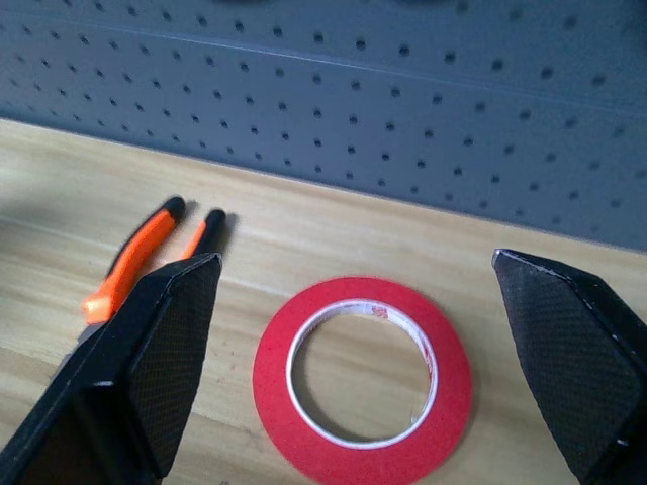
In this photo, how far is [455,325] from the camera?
237 millimetres

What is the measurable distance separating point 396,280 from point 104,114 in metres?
0.271

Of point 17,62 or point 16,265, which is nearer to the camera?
point 16,265

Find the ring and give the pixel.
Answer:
[361, 378]

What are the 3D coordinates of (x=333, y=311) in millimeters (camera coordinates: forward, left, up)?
(241, -8, -43)

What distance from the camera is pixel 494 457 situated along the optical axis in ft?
0.639

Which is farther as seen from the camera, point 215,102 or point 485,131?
point 215,102

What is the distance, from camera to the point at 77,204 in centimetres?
29.9

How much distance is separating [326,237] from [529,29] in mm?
164

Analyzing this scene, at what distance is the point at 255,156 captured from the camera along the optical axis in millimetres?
316

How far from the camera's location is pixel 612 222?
10.58 inches

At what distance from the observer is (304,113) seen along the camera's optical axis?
0.888 ft

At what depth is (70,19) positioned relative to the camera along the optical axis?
0.265 meters

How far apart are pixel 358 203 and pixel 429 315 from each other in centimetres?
10.0

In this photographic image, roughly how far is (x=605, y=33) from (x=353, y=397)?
217mm

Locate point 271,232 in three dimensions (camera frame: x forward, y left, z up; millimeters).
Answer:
(281, 34, 5)

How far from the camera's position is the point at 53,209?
0.972ft
